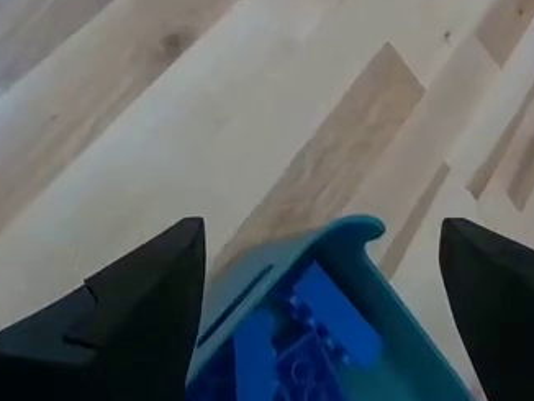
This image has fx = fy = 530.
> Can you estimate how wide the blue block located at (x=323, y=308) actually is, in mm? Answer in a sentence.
The blue block located at (x=323, y=308) is approximately 23 millimetres in width.
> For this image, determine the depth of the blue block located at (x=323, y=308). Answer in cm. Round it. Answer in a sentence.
Looking through the camera, the blue block located at (x=323, y=308) is about 27 centimetres away.
